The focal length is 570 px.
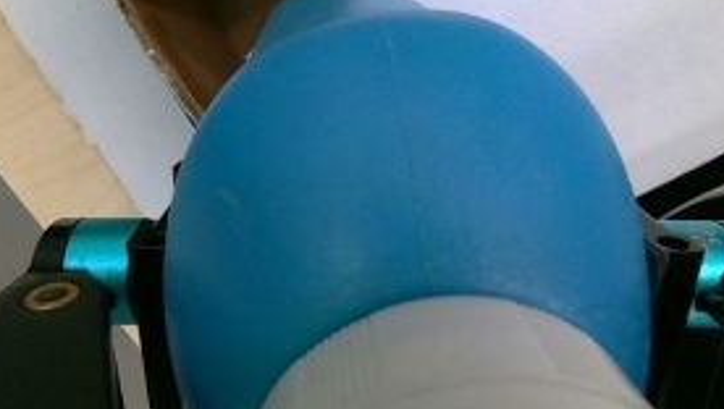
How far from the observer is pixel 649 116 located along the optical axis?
1.402 feet

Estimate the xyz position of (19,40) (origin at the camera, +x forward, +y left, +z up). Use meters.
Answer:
(0.378, 0.237, 0.113)

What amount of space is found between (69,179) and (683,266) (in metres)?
0.434

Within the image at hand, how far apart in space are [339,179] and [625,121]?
41.4 centimetres

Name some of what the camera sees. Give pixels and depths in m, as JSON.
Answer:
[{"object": "bottle", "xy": [400, 190], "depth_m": 0.068}]

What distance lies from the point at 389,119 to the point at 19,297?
0.052 m

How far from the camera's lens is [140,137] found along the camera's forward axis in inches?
16.07

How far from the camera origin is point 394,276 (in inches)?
2.58

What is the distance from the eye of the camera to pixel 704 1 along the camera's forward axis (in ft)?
1.307

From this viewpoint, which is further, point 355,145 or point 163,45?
point 163,45

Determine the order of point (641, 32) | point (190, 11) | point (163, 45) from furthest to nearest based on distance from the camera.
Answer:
point (641, 32) > point (190, 11) > point (163, 45)

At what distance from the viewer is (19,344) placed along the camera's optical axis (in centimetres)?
6.3

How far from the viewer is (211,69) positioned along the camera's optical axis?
29.1cm

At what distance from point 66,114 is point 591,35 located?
0.380 metres

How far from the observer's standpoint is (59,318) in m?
0.068

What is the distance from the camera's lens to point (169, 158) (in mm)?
416

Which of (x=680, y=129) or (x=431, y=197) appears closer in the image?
(x=431, y=197)

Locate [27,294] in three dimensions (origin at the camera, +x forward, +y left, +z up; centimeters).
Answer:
(7.2, 4.3, -1.2)
